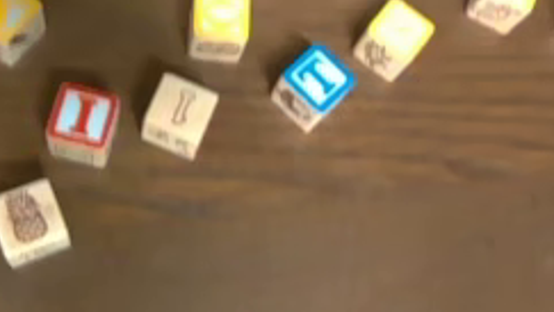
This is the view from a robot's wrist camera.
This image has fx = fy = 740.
Question: Does the block at <400, 33> surpass 1.8 cm in width? Answer yes or no.
Answer: yes

Question: Could you check which is nearer to the camera, the tan cube at <23, 210> or the block at <400, 33>?
Answer: the tan cube

